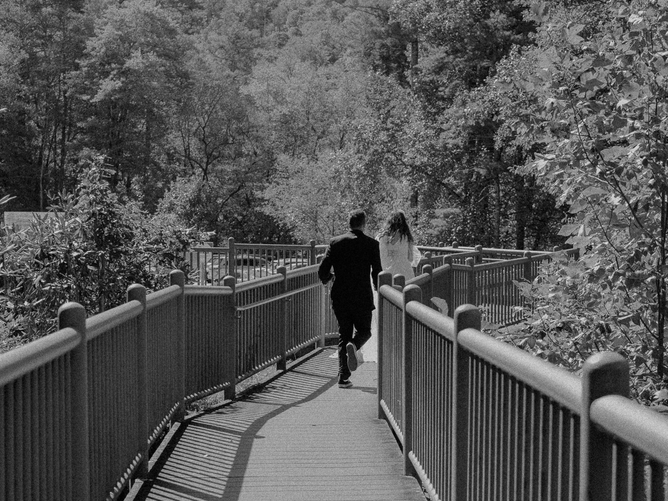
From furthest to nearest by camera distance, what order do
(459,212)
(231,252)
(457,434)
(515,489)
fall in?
(459,212)
(231,252)
(457,434)
(515,489)

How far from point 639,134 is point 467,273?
927 centimetres

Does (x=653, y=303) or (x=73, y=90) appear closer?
(x=653, y=303)

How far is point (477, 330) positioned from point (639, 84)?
7.45 ft

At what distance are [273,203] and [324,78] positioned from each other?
878 centimetres

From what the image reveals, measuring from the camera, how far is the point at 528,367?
125 inches

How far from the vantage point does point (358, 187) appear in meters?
33.8

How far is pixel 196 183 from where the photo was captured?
5072 centimetres

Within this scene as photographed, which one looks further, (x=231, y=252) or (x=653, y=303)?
(x=231, y=252)

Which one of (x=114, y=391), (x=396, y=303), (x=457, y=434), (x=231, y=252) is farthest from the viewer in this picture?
(x=231, y=252)

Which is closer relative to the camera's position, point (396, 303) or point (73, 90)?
point (396, 303)

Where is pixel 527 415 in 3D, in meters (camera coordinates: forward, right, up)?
(3.34, 0.65, -0.55)

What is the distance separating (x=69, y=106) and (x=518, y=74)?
55489 millimetres

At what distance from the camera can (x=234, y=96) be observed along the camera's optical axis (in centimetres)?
5647

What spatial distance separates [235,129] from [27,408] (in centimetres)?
5317

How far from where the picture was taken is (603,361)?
8.19 ft

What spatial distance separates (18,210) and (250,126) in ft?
50.5

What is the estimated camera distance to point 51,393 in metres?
4.08

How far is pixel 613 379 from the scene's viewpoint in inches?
98.0

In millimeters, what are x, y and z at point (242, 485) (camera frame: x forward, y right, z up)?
(6470, -601, -1548)

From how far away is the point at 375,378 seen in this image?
11456mm

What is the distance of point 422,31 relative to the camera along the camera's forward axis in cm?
3313

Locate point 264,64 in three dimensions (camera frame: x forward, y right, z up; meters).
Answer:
(67.99, -4.82, 12.92)
